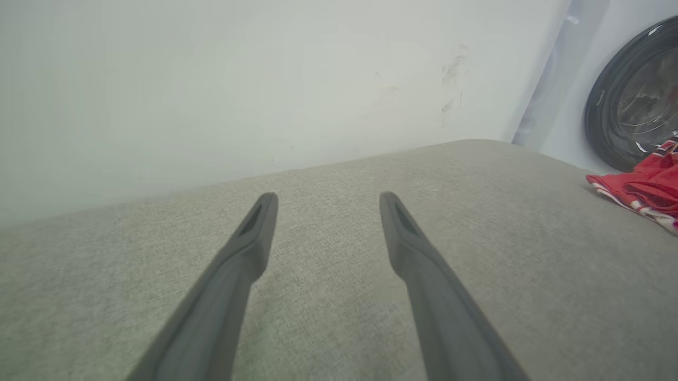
> Can you estimate how far the point at column 373, row 134 is from the pale wall at column 212, row 96? Write n/a for anything that's not in the picture.
32.6 cm
> What distance separates the point at column 602, row 171 from the camera?
84.9 cm
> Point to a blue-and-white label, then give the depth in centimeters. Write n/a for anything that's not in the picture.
n/a
> Need depth of the point at column 107, row 53 from the camera.
28.3 cm
